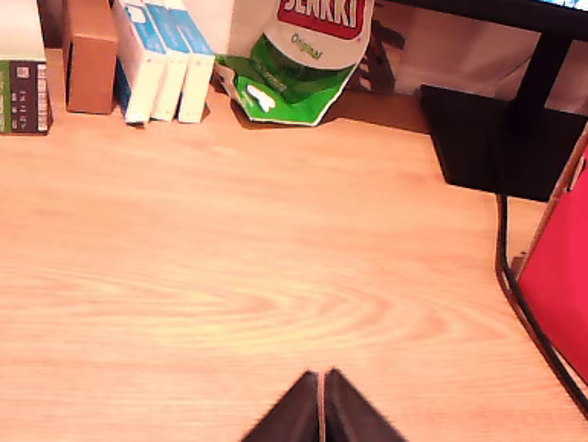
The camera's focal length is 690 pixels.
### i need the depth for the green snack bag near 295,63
~566 mm

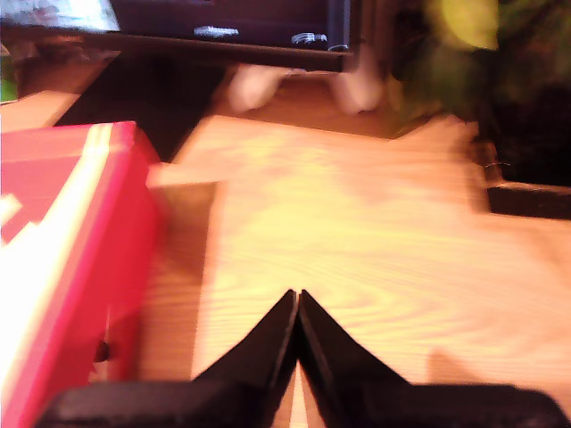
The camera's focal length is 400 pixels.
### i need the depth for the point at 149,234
~346 mm

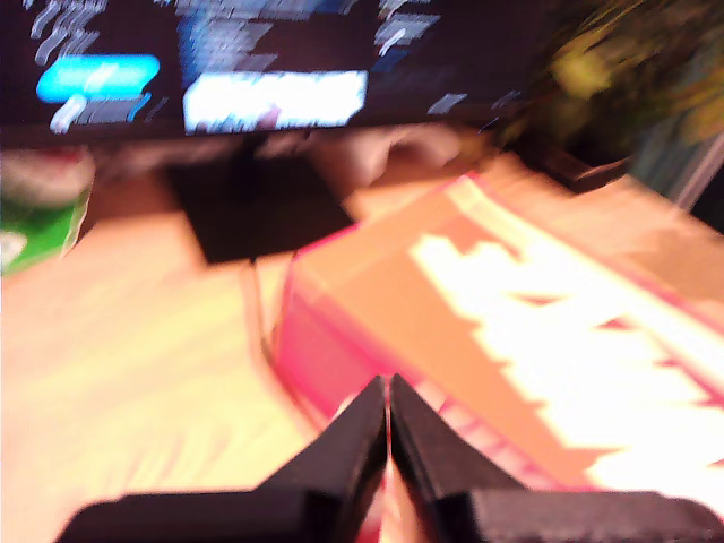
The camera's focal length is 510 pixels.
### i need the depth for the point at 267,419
~367 mm

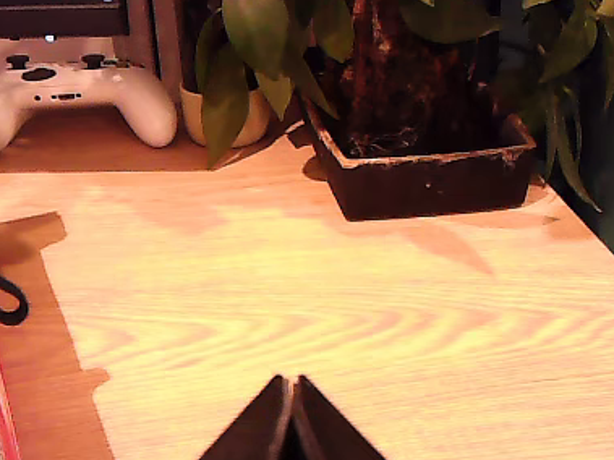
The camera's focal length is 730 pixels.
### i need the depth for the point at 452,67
~497 mm

